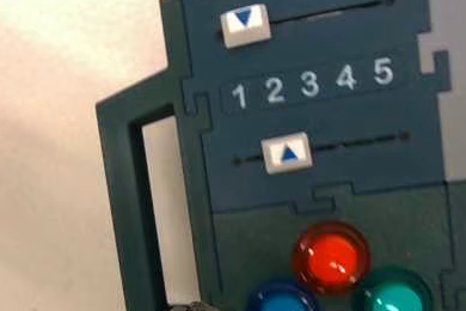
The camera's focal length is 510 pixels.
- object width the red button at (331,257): 0.032 metres
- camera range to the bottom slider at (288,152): 0.208 metres
